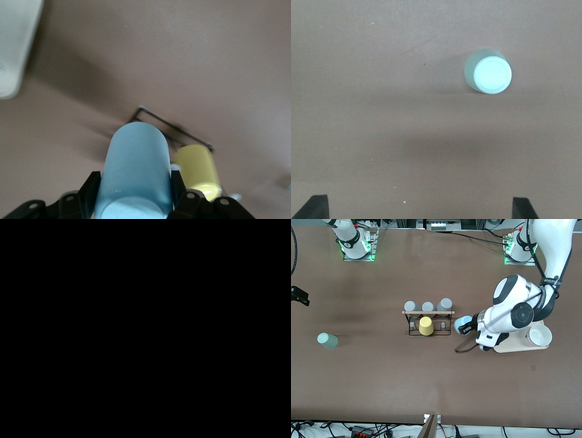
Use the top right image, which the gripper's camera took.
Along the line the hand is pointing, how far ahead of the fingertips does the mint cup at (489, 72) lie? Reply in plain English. The approach depth from the fingertips to the mint cup at (489, 72) is about 0.293 m.
